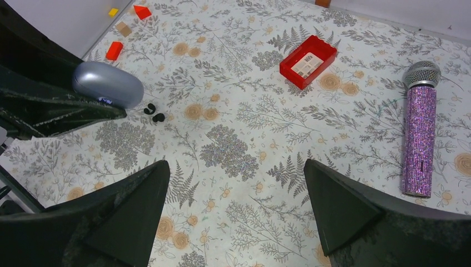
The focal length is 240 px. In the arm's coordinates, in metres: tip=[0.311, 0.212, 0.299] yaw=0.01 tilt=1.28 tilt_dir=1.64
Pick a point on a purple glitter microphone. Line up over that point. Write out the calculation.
Purple glitter microphone: pixel (422, 75)
Where the gripper would land: (270, 211)
Offset right in the picture ≈ 0.274 m
Offset up in the picture ≈ 0.210 m
Picture right, in the arm's axes = (cos(yaw), sin(yaw)) = (cos(0.01), sin(0.01)) = (1.000, 0.010)
Picture up, in the arm's axes = (-sin(yaw), cos(yaw)) = (-0.010, 1.000)
Move = offset right × picture right + offset up × picture up = 0.274 × (1.000, 0.010) + 0.210 × (-0.010, 1.000) = (0.272, 0.213) m
Goal = tip + move = (0.311, 0.212) + (0.272, 0.213) = (0.583, 0.425) m
Distance to move = √(0.272² + 0.213²) = 0.345 m
Lined up to begin with (within 0.02 m)? 0.345 ≥ 0.02, so no
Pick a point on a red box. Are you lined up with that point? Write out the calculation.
Red box: pixel (314, 47)
Where the gripper would land: (270, 211)
Offset right in the picture ≈ 0.111 m
Offset up in the picture ≈ 0.323 m
Picture right, in the arm's axes = (cos(yaw), sin(yaw)) = (cos(0.01), sin(0.01)) = (1.000, 0.010)
Picture up, in the arm's axes = (-sin(yaw), cos(yaw)) = (-0.010, 1.000)
Move = offset right × picture right + offset up × picture up = 0.111 × (1.000, 0.010) + 0.323 × (-0.010, 1.000) = (0.108, 0.324) m
Goal = tip + move = (0.311, 0.212) + (0.108, 0.324) = (0.419, 0.536) m
Distance to move = √(0.108² + 0.324²) = 0.342 m
Lined up (within 0.02 m)? 0.342 ≥ 0.02, so no
